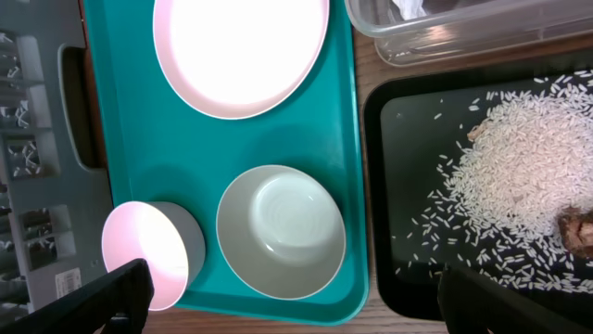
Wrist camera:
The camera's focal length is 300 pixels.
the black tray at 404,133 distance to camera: 10.2 inches
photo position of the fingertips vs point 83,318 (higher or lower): Higher
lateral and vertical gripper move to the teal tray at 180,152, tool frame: Left by 5.2 inches and down by 2.3 inches
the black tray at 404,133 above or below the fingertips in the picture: Above
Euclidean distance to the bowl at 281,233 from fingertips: 8.5 inches
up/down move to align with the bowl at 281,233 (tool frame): Down by 4.7 inches
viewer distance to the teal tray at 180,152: 13.6 inches
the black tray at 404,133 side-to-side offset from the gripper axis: Right by 3.7 inches
